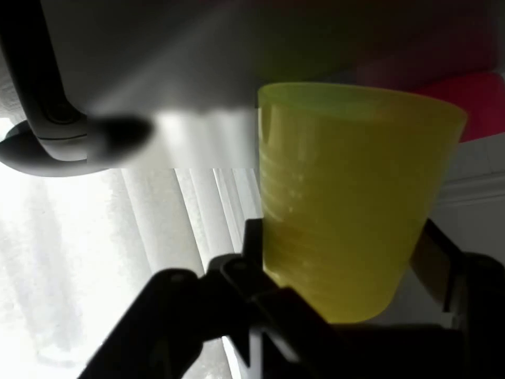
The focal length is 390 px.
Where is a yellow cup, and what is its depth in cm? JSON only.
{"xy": [349, 184], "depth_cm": 11.5}
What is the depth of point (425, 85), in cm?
27.0
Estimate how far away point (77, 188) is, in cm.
63.7
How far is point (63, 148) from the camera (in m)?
0.241
